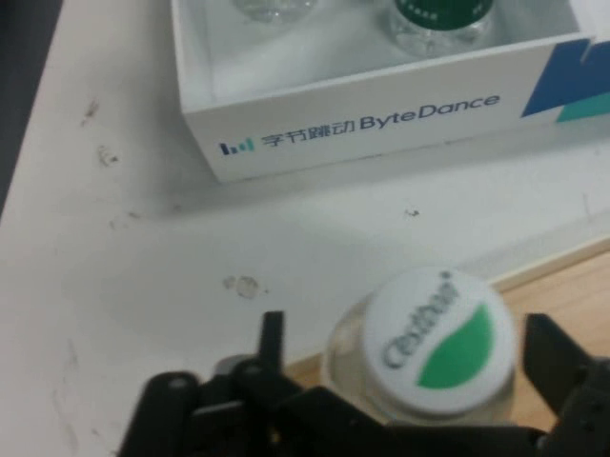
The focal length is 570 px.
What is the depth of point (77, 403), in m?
0.315
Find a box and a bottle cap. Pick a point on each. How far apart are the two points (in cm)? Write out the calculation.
Box: pixel (318, 90), depth ≈ 27.9 cm
Bottle cap: pixel (435, 14), depth ≈ 32.1 cm
Offset across the image ≈ 8.3 cm
Depth offset = 32.1 - 27.9 = 4.2 cm
Total distance = √(offset across the image² + depth offset²) = √(8.3² + 4.2²) = 9.3 cm
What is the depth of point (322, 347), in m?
0.314
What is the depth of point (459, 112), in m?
0.317
